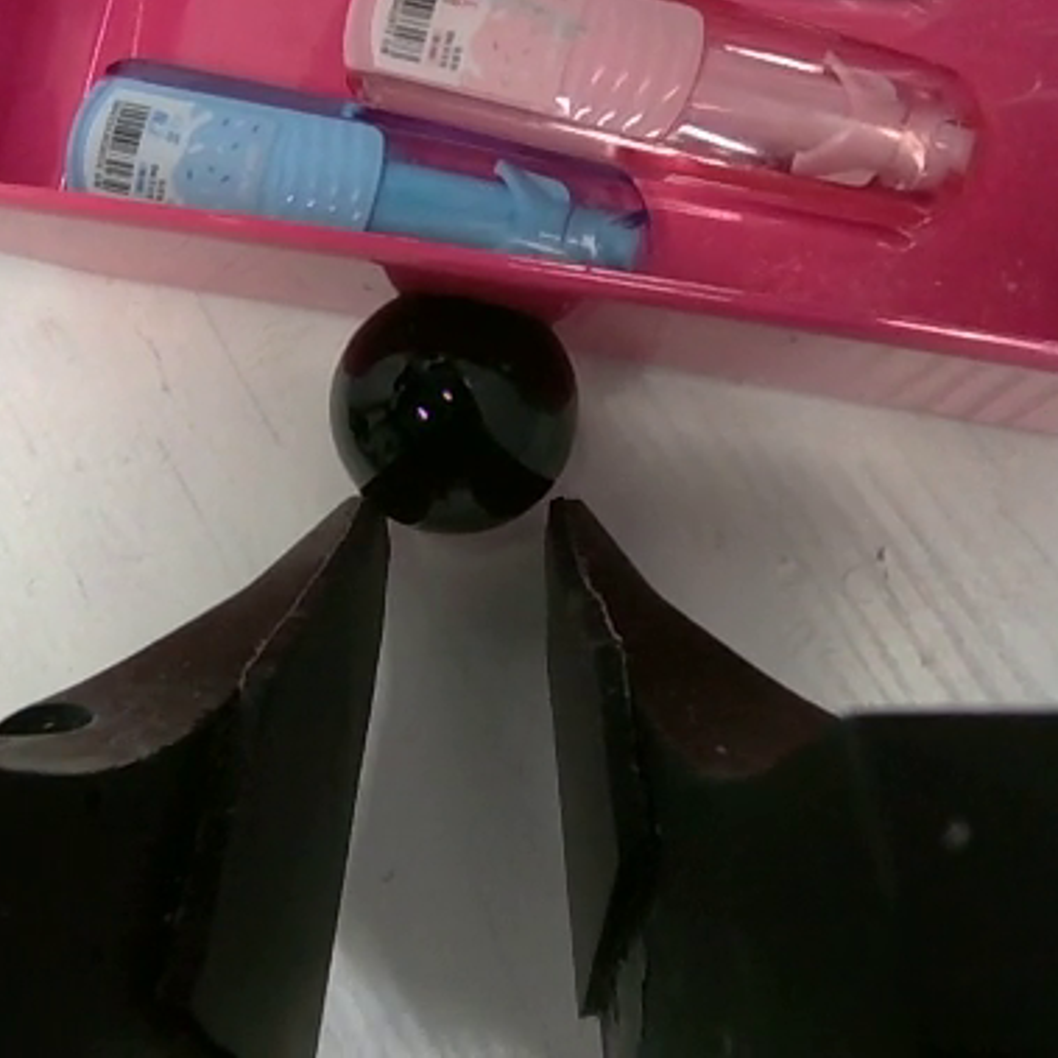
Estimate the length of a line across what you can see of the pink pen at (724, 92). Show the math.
True span ≈ 8.4 cm
Opposite edges: (351, 19), (972, 142)
Span in pixels = √((972 - 351)² + (142 - 19)²) = 633 px
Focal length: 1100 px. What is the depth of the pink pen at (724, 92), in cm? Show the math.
Distance = focal length · true span / span in pixels = 1100 · 8.4 / 633 = 14.6 cm
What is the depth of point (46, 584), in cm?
16.8
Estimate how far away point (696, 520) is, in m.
0.151
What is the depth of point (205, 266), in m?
0.153
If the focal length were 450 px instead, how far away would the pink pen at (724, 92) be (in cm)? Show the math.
Distance = focal length · true span / span in pixels = 450 · 8.4 / 633 = 6.0 cm
